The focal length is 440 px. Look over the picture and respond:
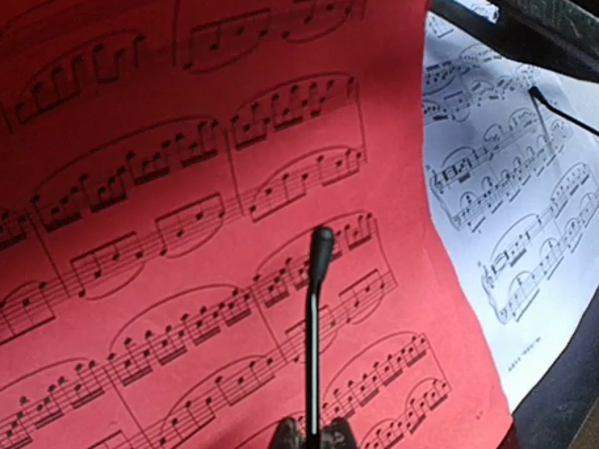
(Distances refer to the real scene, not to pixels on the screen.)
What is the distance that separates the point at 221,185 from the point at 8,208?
5.4 centimetres

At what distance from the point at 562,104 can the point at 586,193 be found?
0.06 metres

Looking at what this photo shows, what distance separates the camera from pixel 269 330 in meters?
0.13

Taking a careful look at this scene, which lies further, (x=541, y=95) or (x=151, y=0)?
(x=541, y=95)

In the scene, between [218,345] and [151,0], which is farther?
[218,345]

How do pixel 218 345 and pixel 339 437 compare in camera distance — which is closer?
pixel 339 437

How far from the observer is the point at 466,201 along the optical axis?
0.18 meters

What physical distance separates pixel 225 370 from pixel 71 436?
47 mm

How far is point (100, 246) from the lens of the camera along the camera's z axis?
0.327 feet

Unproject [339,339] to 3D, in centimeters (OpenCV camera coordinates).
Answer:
(1.3, 3.6, 13.7)

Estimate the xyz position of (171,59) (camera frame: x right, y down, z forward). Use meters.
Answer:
(-0.028, -0.036, 0.089)

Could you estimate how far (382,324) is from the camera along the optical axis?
0.475 feet

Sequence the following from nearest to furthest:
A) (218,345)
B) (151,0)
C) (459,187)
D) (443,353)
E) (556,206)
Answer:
(151,0) < (218,345) < (443,353) < (459,187) < (556,206)

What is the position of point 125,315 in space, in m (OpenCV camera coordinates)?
(-0.044, 0.023, 0.105)

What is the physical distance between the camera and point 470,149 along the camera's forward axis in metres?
0.19

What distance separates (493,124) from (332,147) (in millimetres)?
122

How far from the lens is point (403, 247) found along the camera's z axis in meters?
0.15

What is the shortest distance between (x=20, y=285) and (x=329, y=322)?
90 mm

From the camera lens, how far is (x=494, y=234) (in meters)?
0.19

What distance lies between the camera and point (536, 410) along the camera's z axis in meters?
0.16

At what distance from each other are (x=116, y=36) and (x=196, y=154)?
0.04m

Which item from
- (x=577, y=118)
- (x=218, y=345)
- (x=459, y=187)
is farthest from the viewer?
(x=577, y=118)

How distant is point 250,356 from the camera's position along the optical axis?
0.403 feet
